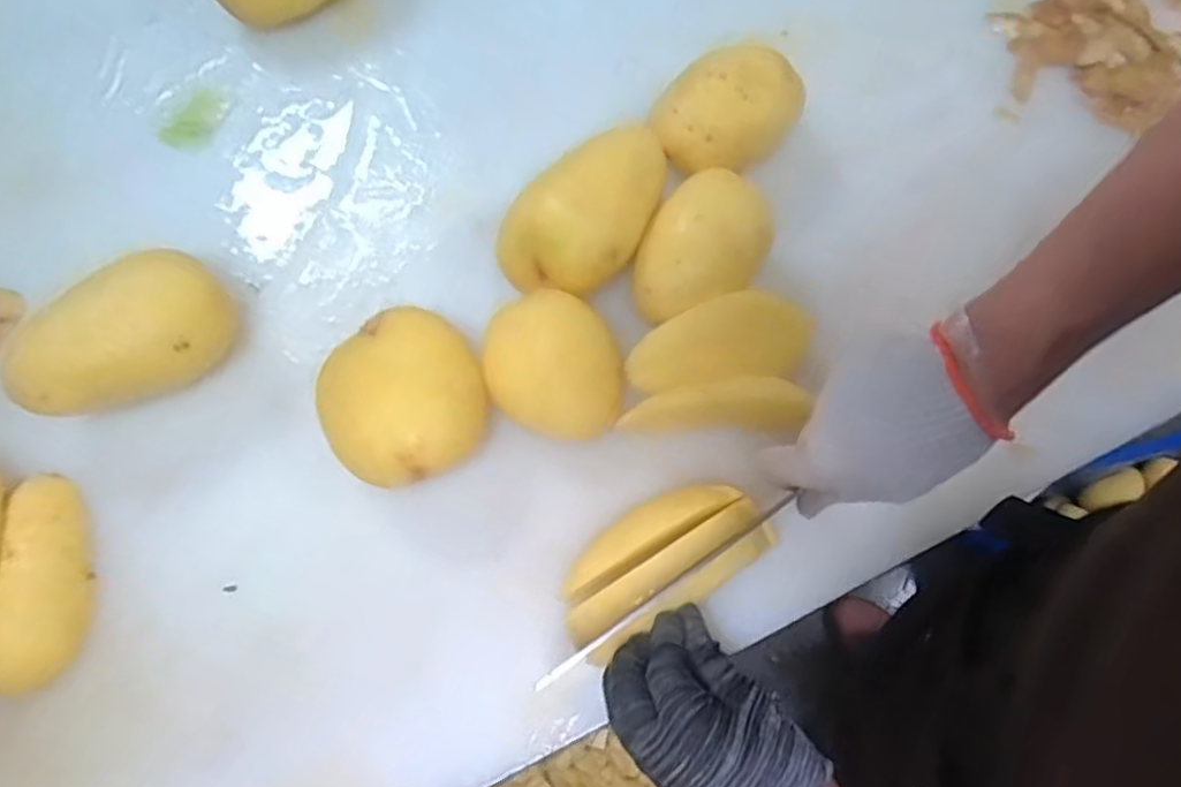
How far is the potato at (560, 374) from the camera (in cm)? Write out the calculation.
Endpoints: (552, 290), (552, 439)
True size ≈ 9.5 cm
Size in pixels = 439 - 290 = 149 px
Focal length ≈ 730 px
Depth = focal length × true size / size in pixels = 730 × 9.5 / 149 = 46.5 cm
